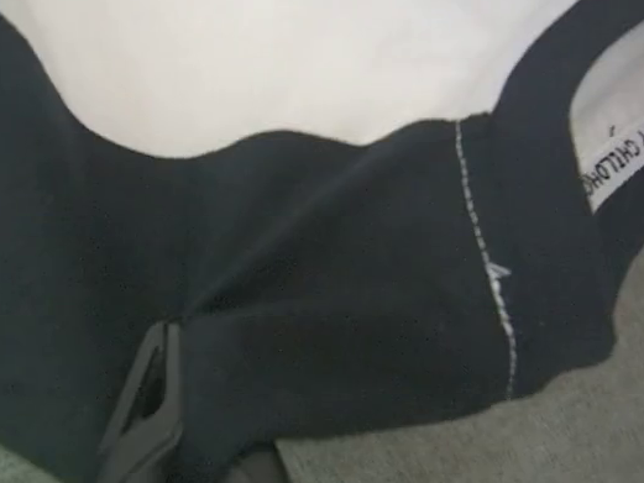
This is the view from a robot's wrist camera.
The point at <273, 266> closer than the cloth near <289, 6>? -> Yep
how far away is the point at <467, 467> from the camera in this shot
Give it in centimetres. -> Approximately 15.3 centimetres
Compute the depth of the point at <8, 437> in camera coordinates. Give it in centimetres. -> Approximately 11.4 centimetres
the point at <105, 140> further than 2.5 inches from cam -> Yep
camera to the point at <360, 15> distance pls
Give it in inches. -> Approximately 6.5 inches
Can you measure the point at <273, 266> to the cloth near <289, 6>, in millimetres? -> Approximately 74 millimetres
